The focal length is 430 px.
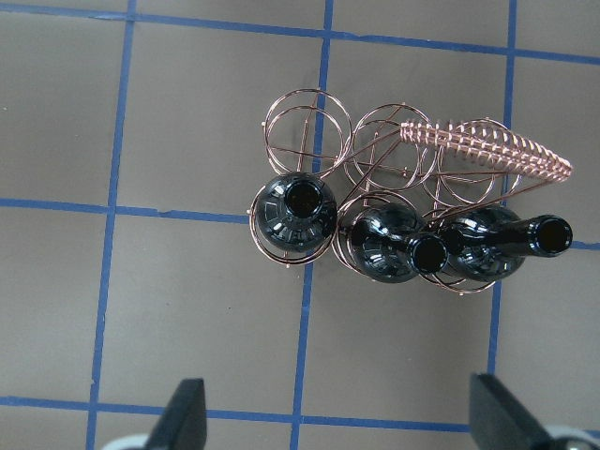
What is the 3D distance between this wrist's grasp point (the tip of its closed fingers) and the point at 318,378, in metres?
0.39

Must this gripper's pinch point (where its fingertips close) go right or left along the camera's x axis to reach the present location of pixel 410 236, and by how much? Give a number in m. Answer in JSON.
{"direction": "right", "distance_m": 0.060}

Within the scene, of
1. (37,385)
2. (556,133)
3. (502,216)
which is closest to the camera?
(502,216)

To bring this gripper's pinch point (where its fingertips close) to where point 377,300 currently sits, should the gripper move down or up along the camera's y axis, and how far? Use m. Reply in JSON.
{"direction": "down", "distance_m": 0.036}

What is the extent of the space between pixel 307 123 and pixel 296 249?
8.61 inches

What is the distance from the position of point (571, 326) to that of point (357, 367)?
276 millimetres

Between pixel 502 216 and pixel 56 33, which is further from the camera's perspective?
pixel 56 33

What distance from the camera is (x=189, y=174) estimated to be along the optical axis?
52.8cm

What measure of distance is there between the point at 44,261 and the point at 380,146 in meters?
0.43

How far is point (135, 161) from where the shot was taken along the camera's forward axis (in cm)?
52.5

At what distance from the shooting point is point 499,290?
1.779 feet

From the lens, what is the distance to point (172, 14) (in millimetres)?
531

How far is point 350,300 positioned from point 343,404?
128mm

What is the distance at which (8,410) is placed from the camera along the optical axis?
0.51m

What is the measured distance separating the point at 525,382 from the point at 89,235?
567 millimetres

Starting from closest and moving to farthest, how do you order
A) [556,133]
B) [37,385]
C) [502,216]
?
[502,216] < [37,385] < [556,133]

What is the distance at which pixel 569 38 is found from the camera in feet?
1.81

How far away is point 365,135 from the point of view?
53.9 cm

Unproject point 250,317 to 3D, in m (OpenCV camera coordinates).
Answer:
(-0.067, 0.116, 0.528)

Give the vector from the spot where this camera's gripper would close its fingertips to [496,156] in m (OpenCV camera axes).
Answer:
(0.085, -0.093, 0.058)

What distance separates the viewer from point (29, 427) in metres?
0.51

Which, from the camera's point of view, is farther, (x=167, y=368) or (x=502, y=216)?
(x=167, y=368)

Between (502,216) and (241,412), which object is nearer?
(502,216)

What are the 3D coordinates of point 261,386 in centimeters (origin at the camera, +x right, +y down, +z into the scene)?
(-5.4, 20.0, 52.7)

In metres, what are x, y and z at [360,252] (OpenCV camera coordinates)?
(0.048, 0.026, 0.378)

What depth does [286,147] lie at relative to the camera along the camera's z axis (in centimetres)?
53.4

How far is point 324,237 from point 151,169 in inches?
10.59
